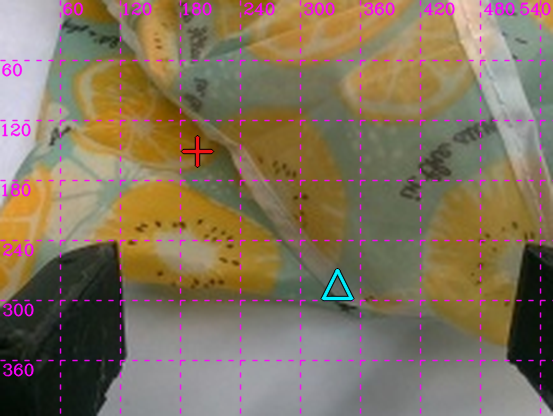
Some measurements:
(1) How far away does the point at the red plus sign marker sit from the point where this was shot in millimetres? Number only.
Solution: 166
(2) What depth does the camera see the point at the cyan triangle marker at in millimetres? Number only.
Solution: 149
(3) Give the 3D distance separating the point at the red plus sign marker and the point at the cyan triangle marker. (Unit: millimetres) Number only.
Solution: 57
